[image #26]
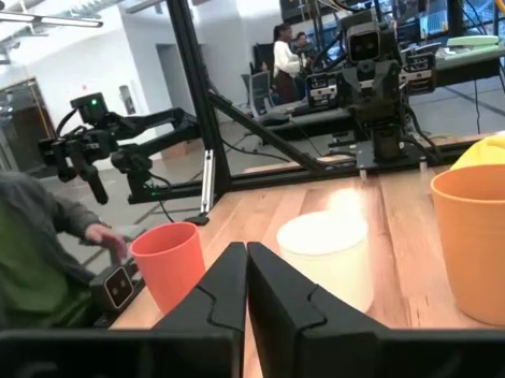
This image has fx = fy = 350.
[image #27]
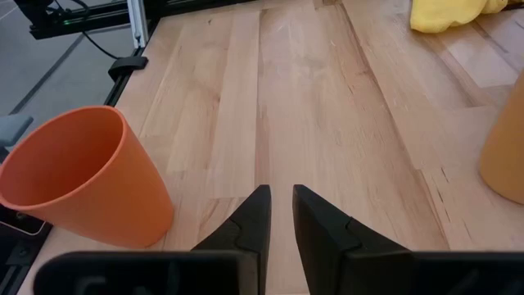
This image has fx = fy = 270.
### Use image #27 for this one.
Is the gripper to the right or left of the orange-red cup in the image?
right

